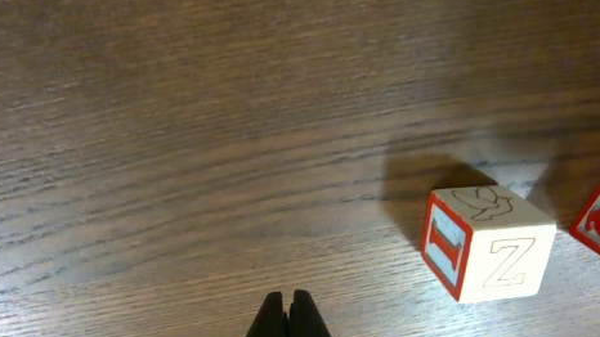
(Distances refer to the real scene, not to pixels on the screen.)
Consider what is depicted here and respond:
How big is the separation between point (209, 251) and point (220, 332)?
0.126 ft

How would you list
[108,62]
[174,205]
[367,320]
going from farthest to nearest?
[367,320] > [174,205] > [108,62]

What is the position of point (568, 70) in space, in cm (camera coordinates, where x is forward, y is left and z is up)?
(15.0, -9.6, 3.5)

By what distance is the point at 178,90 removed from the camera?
12.8cm

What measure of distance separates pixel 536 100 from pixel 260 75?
3.96 inches

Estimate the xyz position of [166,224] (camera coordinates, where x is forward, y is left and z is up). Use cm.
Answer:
(14.4, 4.6, -1.9)

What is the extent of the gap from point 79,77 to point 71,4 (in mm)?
20

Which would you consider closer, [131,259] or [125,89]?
[125,89]

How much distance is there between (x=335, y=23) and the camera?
0.425 feet

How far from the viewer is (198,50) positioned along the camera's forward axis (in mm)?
125

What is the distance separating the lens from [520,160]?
0.161 metres

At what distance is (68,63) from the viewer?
12.0 centimetres

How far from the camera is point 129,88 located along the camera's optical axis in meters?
0.125

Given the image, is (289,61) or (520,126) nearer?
(289,61)

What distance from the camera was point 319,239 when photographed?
6.22 inches

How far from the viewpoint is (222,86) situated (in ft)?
0.428

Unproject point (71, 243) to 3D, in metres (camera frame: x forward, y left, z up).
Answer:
(0.141, 0.078, -0.026)

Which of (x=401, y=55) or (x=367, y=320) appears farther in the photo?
(x=367, y=320)

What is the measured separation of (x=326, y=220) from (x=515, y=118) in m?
0.079

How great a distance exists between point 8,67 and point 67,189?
4.0 centimetres

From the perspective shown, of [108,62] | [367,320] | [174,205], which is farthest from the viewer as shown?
[367,320]

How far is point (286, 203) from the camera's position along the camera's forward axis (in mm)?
150

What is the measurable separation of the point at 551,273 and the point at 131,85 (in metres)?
0.188
